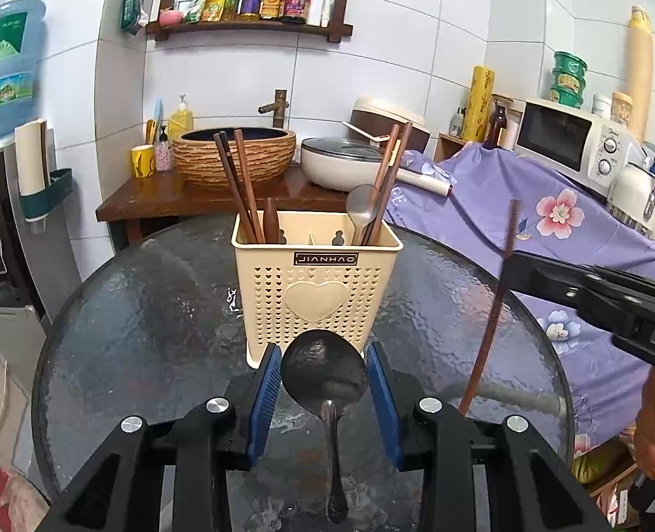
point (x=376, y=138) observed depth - 0.850 meters
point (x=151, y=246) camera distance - 0.495 meters
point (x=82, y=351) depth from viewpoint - 0.269 meters
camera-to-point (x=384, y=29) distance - 0.916 meters
